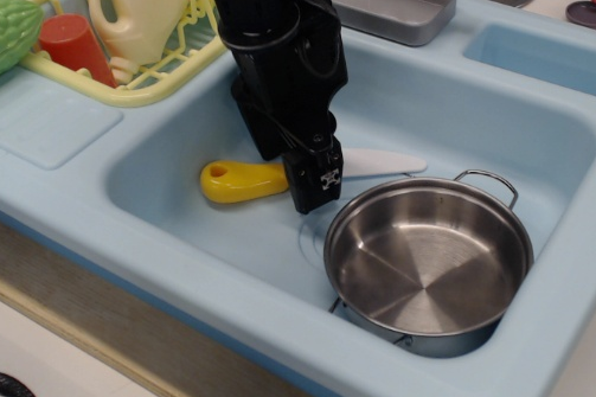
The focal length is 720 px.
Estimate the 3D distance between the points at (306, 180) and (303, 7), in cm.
8.6
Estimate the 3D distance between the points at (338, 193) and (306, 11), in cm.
10.4
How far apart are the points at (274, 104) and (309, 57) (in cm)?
3.0
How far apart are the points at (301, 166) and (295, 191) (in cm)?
2.2
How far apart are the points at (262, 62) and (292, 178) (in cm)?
6.3
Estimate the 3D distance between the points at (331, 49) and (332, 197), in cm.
8.8
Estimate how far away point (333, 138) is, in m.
0.365
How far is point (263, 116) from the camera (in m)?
0.416
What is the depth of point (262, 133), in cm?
42.4
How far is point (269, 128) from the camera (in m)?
0.424
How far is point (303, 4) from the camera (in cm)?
34.3
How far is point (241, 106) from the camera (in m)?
0.402
